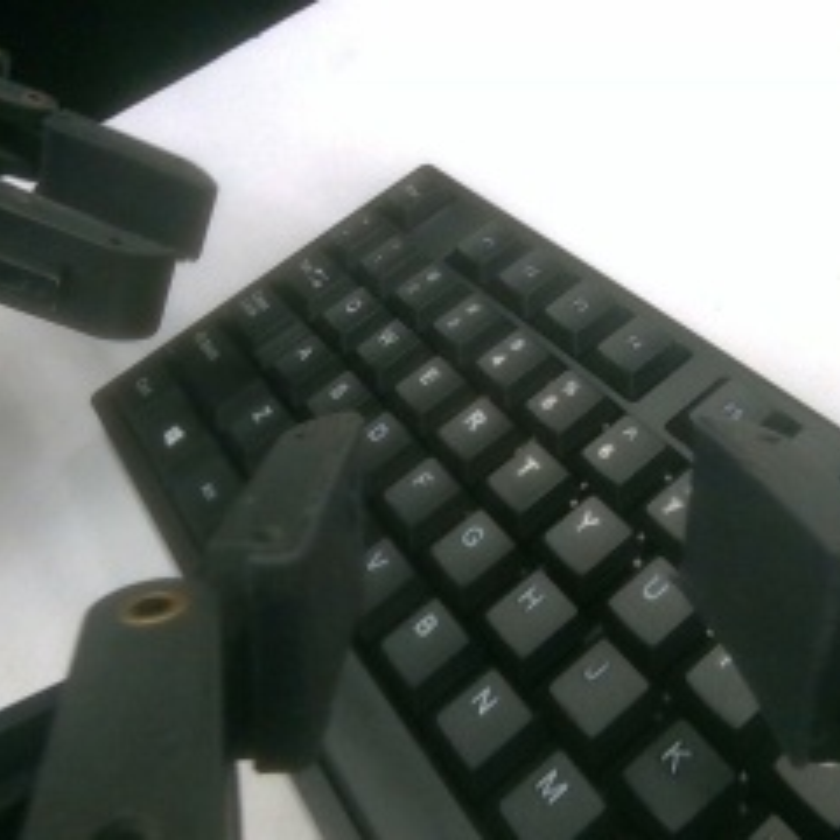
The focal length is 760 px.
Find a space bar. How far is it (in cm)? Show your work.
Position in the image: (379, 768)
Edge pixels: (344, 798), (419, 745)
Apparent size = √((419 − 344)² + (798 − 745)²) = 92 px
Actual size ≈ 1.6 cm
Distance from the camera = focal length × actual size / apparent size = 760 × 1.6 / 92 = 13.2 cm
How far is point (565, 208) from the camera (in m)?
0.247
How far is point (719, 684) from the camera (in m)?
0.129
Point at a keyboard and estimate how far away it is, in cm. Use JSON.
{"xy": [547, 715], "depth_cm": 13.7}
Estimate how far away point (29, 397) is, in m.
0.248
